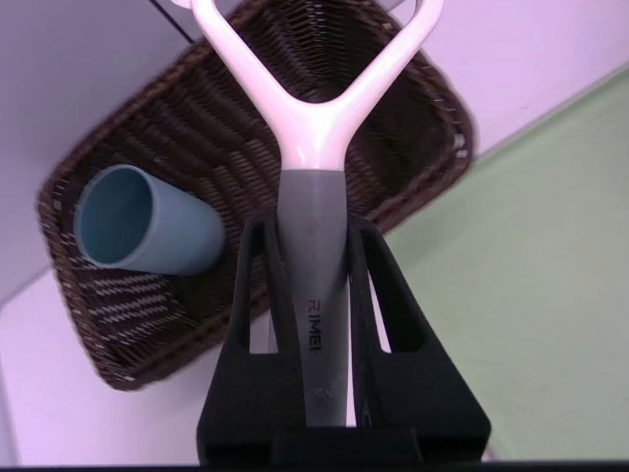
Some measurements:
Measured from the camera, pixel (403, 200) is 24.9 cm away.
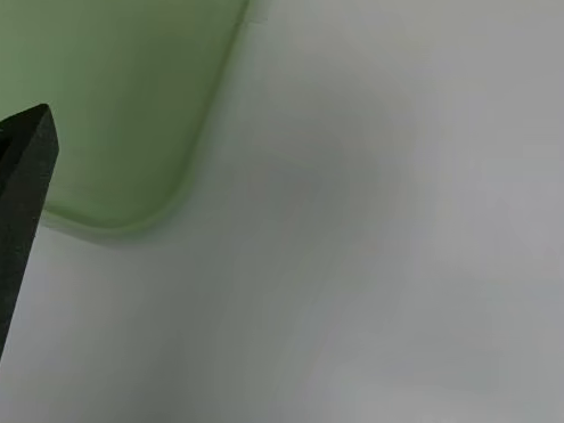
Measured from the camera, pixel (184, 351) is 29.8 cm away.
